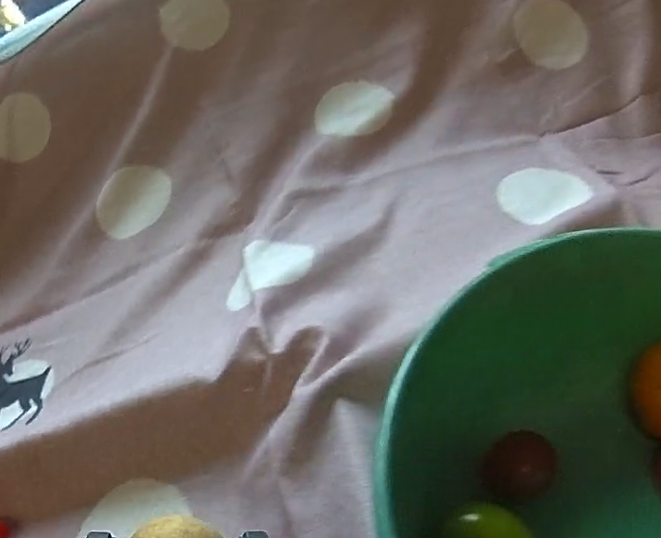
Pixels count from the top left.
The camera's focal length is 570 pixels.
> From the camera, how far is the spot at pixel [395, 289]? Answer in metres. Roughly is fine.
0.33 m
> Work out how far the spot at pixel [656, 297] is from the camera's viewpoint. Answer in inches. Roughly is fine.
8 in
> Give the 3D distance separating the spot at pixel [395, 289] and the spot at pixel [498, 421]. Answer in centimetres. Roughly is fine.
12 cm
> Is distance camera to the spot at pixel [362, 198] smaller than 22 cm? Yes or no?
No
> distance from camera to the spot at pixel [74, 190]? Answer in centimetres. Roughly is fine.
47 cm
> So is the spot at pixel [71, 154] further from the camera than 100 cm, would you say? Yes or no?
No
